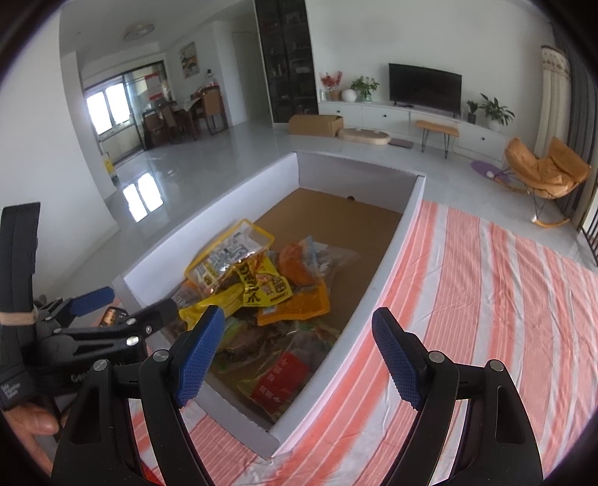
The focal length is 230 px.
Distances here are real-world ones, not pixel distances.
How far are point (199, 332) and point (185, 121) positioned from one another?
4.443 meters

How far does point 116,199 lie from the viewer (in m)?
2.207

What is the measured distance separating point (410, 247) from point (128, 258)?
5.534 feet

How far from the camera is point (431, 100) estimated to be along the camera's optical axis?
189.1 centimetres

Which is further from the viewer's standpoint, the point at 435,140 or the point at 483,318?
the point at 435,140

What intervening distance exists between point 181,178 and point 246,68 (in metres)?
2.732

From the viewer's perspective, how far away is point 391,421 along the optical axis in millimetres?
192

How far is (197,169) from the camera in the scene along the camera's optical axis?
92.92 inches

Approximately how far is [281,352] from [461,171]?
2.327 metres

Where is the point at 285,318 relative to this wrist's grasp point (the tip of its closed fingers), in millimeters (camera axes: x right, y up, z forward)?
(-13, -44, 128)

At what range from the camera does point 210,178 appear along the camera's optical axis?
2.106 meters

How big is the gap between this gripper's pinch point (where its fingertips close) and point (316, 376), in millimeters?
72

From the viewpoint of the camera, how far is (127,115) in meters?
3.096

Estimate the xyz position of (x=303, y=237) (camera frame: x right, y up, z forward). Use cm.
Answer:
(1.4, 2.0, 43.1)

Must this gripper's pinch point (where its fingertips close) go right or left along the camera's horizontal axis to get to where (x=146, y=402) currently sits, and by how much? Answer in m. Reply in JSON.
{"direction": "left", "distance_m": 0.049}

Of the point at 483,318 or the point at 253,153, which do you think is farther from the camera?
the point at 253,153

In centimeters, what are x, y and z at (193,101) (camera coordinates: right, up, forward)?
(-174.6, 248.8, 307.8)

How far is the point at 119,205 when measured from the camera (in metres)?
2.042

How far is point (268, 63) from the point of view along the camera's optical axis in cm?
250.4

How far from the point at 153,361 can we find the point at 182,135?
4.571 m

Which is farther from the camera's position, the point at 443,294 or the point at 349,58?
the point at 349,58

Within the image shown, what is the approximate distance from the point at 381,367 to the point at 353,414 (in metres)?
0.069

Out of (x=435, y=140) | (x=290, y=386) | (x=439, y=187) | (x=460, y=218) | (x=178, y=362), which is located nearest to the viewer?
(x=178, y=362)

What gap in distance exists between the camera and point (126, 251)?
1.385 m

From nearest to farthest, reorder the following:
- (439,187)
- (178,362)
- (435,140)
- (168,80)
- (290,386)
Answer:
(178,362)
(290,386)
(439,187)
(435,140)
(168,80)

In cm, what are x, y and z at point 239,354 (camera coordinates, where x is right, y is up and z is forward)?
(-7.0, -13.0, 25.4)

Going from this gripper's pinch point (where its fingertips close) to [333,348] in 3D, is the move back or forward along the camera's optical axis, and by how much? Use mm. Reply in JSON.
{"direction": "forward", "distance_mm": 47}
